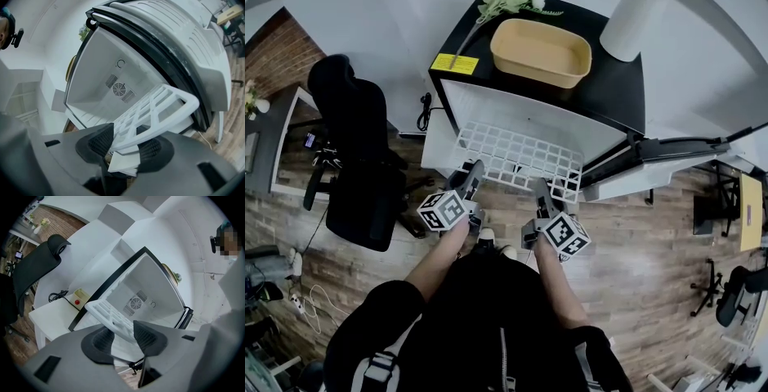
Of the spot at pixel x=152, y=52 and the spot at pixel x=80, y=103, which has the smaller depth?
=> the spot at pixel x=152, y=52
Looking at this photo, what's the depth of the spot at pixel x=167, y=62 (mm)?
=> ~78mm
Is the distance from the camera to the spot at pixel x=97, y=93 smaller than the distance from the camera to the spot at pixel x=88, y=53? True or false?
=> false
